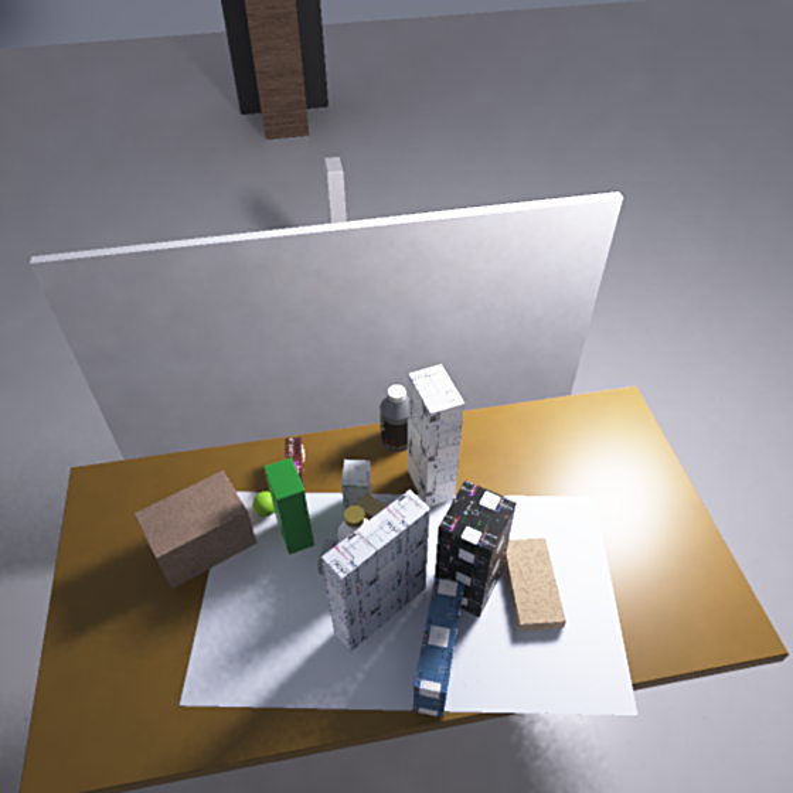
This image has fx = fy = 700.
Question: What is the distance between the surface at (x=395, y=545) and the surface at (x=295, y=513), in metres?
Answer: 0.213 m.

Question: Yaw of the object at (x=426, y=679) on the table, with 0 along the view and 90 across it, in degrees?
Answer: 12°.

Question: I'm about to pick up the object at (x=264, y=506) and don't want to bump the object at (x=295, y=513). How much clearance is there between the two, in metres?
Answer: 0.010 m.

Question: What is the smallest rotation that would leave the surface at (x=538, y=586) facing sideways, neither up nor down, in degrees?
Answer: 90°.

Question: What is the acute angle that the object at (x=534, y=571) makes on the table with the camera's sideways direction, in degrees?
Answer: 86°.

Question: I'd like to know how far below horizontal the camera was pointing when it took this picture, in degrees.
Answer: 48°.

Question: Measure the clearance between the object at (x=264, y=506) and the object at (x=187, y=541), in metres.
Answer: 0.020 m.

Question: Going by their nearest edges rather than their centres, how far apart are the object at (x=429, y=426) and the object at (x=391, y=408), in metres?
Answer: 0.043 m.

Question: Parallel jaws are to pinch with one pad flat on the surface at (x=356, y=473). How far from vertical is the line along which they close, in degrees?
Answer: 0°.

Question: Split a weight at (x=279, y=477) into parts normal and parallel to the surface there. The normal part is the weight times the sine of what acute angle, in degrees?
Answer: 90°.

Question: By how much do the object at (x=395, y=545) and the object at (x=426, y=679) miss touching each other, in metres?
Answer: 0.029 m.

